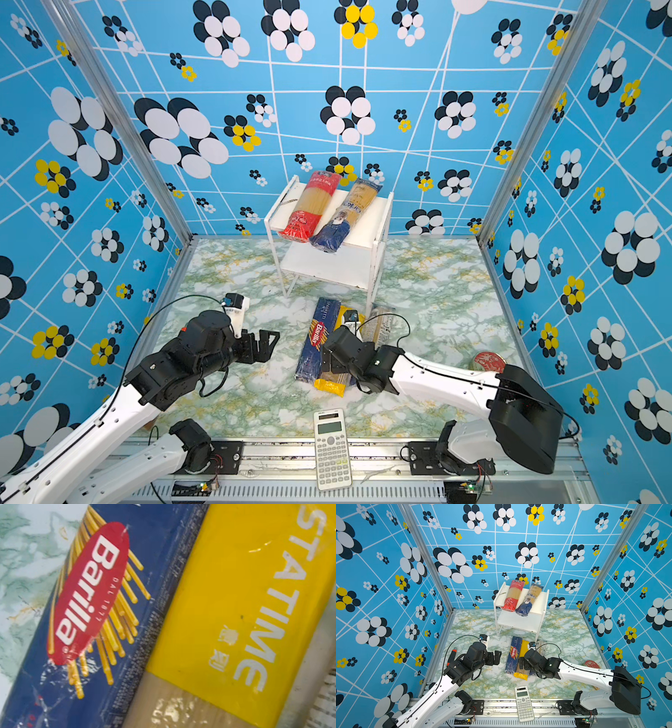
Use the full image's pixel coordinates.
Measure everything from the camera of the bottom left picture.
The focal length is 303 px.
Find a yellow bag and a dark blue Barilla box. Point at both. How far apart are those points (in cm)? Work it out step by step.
Yellow bag: pixel (252, 571), depth ~ 16.3 cm
Dark blue Barilla box: pixel (103, 594), depth ~ 17.1 cm
Difference across the image ~ 8.1 cm
Depth difference = 17.1 - 16.3 = 0.8 cm
Straight-line distance = sqrt(difference across the image**2 + depth difference**2) = sqrt(8.1**2 + 0.8**2) = 8.1 cm
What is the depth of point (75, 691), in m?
0.164
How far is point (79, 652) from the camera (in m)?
0.166
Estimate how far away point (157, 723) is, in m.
0.159
